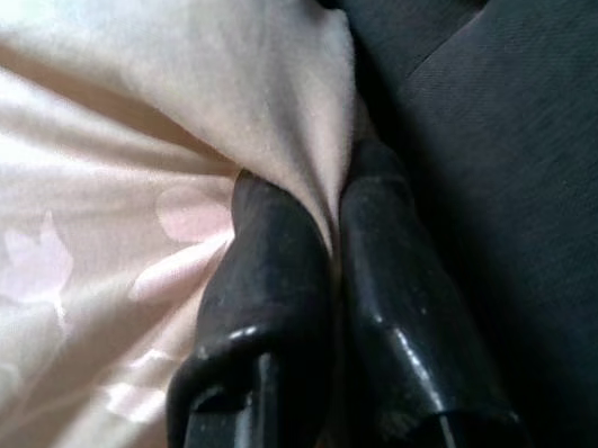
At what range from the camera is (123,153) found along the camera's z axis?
0.305ft

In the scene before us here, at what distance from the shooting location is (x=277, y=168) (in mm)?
75

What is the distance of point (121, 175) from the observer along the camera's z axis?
94mm

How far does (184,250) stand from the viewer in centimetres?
9.3
